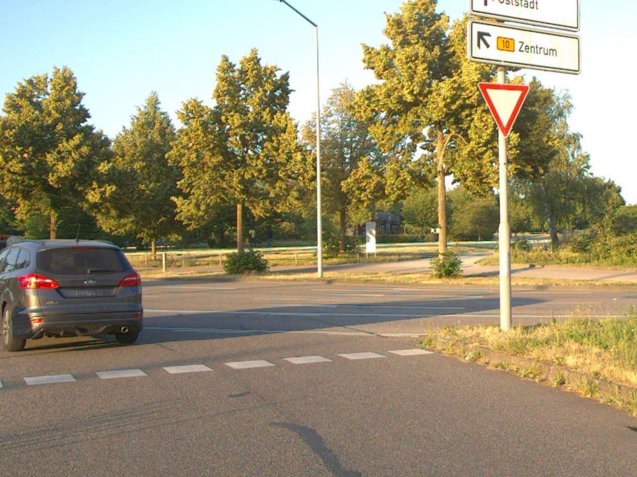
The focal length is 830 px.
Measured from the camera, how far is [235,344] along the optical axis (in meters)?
12.2

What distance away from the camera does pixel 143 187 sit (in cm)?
4136

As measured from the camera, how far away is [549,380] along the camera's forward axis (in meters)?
8.75

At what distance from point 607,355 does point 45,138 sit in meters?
36.1

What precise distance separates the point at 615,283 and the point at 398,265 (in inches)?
610

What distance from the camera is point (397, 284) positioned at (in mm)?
29178

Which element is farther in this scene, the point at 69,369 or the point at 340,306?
the point at 340,306

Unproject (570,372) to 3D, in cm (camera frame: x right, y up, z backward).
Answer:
(256, -131, -830)

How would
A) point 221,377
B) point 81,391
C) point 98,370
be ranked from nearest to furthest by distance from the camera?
1. point 81,391
2. point 221,377
3. point 98,370

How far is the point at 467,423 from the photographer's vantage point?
270 inches

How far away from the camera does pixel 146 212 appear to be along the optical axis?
47.0m

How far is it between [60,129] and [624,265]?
26.2 metres

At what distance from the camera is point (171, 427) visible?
6.99 meters

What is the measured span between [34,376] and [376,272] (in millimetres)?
26359

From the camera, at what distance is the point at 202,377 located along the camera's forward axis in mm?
9368

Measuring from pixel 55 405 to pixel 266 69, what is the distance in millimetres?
29024

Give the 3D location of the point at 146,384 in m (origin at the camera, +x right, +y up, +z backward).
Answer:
(-1.80, -1.46, -8.97)

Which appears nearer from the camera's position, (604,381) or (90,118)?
(604,381)

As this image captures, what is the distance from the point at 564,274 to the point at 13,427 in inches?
1048

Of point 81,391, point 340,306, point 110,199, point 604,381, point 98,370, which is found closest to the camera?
point 604,381

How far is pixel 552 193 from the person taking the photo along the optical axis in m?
56.6

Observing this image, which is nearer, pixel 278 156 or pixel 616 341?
pixel 616 341

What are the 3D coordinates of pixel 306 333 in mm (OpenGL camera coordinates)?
(-185, -1461, -13556)
